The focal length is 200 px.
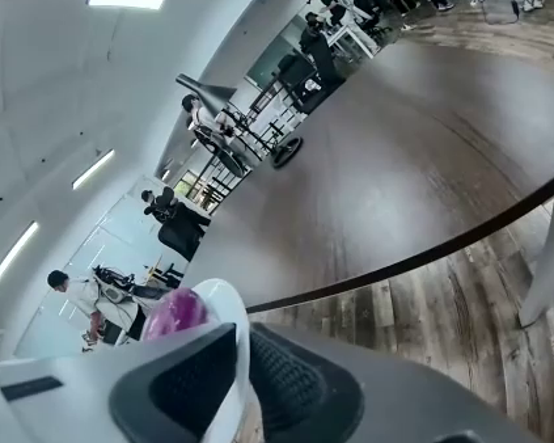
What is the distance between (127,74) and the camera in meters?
2.688

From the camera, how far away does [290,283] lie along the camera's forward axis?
1.009ft

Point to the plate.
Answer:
(244,361)

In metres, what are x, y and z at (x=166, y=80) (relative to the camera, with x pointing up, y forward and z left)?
(2.886, 3.137, 2.100)

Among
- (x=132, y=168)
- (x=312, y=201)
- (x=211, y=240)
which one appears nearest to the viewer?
(x=312, y=201)

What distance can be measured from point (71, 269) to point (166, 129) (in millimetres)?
3944

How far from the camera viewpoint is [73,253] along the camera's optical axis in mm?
3012

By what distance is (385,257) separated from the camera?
8.38 inches

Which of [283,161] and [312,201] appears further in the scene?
[283,161]

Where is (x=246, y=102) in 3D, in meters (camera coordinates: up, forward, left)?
(2.975, 4.527, 0.679)

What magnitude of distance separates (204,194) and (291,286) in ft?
14.319

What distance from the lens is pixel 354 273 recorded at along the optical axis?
23.3 cm

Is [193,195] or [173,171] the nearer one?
[193,195]

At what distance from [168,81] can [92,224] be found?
3.709 m

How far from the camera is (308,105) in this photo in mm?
2301

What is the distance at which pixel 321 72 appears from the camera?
6.358ft

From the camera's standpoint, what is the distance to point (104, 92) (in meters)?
2.583

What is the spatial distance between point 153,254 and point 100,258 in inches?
50.41
